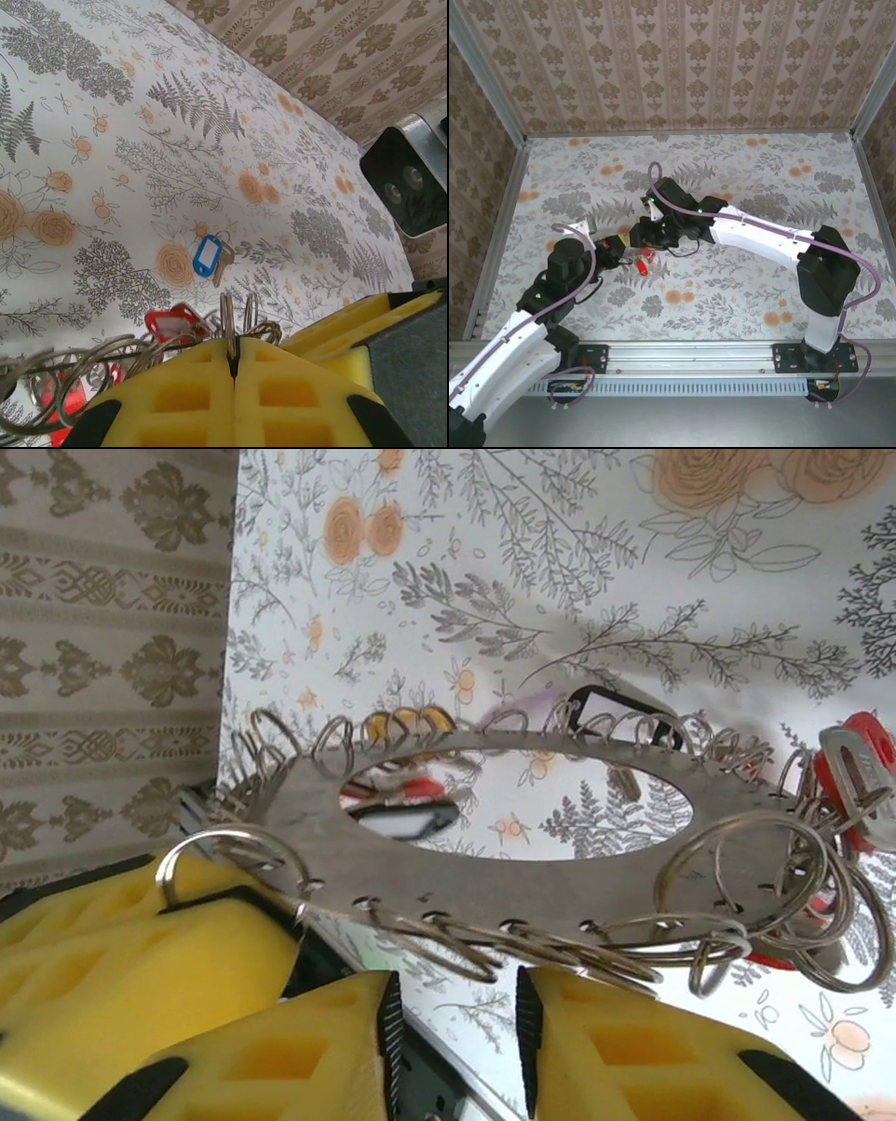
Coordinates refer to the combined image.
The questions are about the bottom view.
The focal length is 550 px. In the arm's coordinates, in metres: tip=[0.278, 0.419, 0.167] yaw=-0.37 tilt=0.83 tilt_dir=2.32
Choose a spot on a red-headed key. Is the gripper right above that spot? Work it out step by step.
Red-headed key: at (868, 737)
Spot straight below the gripper: (741, 844)
Offset right in the picture ≈ 0.036 m
Offset up in the picture ≈ 0.040 m
Picture right, in the arm's axes = (cos(yaw), sin(yaw)) = (cos(-0.37), sin(-0.37)) = (0.932, -0.362)
Picture up, in the arm's axes = (-sin(yaw), cos(yaw)) = (0.362, 0.932)
Move = offset right × picture right + offset up × picture up = 0.036 × (0.932, -0.362) + 0.040 × (0.362, 0.932) = (0.048, 0.024) m
Target = tip + move = (0.278, 0.419) + (0.048, 0.024) = (0.326, 0.443) m
Distance to move = √(0.048² + 0.024²) = 0.054 m
Lined up (within 0.02 m)? 0.054 ≥ 0.02, so no
